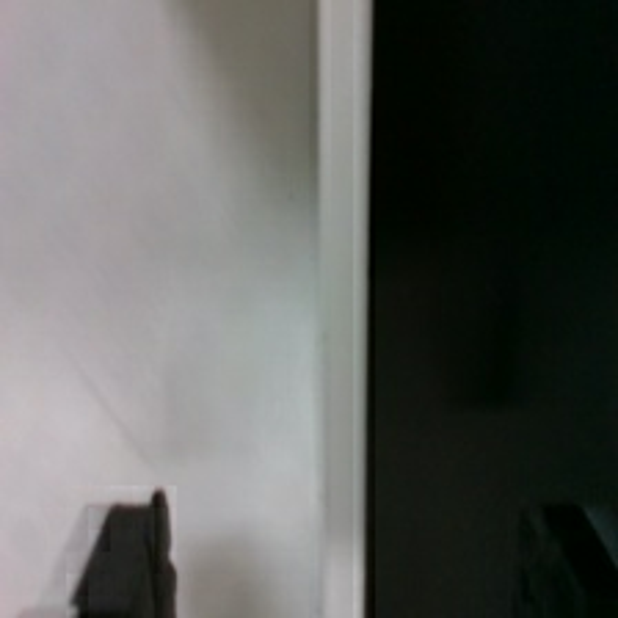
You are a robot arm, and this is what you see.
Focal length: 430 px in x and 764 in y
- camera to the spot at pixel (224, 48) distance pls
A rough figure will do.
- Around 8 centimeters.
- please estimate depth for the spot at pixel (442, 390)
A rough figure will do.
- Close to 10 centimeters.
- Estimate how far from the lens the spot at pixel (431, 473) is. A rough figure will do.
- It's about 10 centimeters away.
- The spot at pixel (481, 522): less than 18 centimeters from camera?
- Yes
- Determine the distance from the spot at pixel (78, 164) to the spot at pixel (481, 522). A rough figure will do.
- About 10 centimeters.
